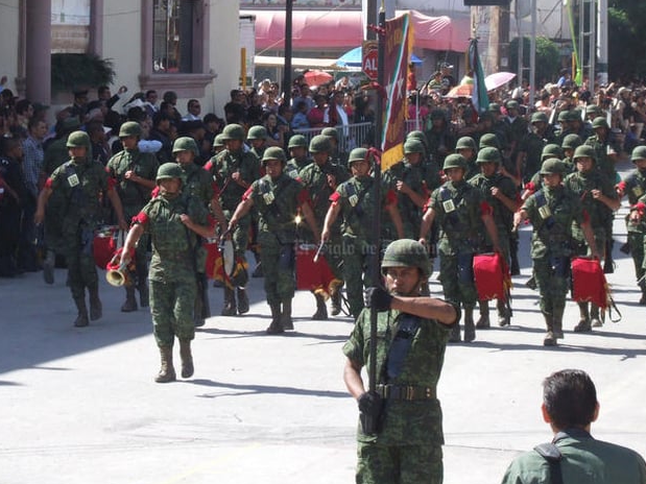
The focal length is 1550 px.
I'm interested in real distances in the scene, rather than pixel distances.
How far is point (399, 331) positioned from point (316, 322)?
846 cm

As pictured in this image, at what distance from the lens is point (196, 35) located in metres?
30.2

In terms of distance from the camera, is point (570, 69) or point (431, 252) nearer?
point (431, 252)

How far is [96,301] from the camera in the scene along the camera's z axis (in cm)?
1562

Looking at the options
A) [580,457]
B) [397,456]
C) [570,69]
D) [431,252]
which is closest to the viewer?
[580,457]

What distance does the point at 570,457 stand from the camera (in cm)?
517

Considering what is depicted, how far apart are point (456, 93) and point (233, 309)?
17837 mm

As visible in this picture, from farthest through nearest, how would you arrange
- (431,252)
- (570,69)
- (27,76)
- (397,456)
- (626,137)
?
(570,69) → (626,137) → (27,76) → (431,252) → (397,456)

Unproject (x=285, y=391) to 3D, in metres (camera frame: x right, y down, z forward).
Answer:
(-0.30, 1.20, 12.39)

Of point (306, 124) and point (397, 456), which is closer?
point (397, 456)

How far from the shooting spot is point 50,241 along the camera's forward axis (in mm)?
15928

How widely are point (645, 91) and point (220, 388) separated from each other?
3175cm

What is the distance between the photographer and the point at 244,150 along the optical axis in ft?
55.8

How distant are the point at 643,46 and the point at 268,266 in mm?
42673

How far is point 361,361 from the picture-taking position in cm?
752

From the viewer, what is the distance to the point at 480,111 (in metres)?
25.4

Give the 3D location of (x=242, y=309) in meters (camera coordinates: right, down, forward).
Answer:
(-0.85, 0.71, 16.39)

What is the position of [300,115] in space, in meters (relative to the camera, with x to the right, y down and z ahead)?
(-0.38, -2.13, 26.00)

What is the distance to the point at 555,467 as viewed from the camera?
5.13 m

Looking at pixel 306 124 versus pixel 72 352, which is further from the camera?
pixel 306 124

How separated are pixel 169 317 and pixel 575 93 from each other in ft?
81.6

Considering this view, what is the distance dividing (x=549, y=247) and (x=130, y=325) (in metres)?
4.22

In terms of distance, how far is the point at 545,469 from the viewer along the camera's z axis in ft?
16.8
